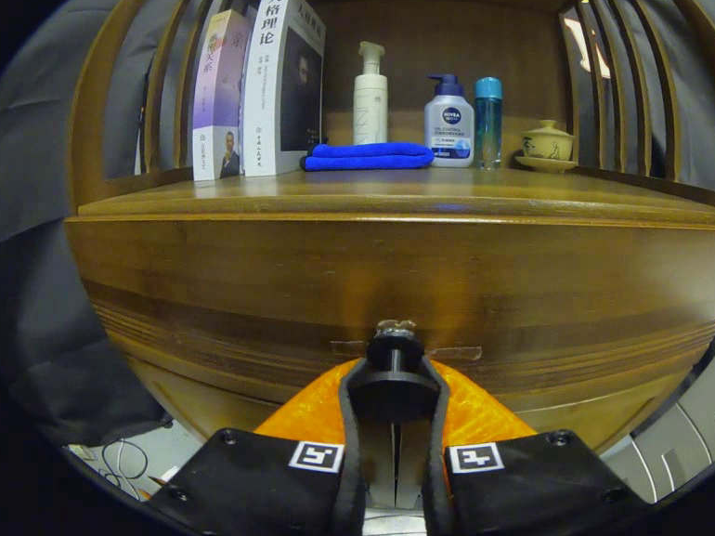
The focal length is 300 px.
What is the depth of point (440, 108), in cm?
36.6
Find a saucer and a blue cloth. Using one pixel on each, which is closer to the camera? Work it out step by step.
Saucer: at (540, 163), depth ≈ 38.9 cm
Blue cloth: at (392, 154), depth ≈ 34.4 cm
Comparison: 34.4 < 38.9
Answer: blue cloth
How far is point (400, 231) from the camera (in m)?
0.118
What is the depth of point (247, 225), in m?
0.122
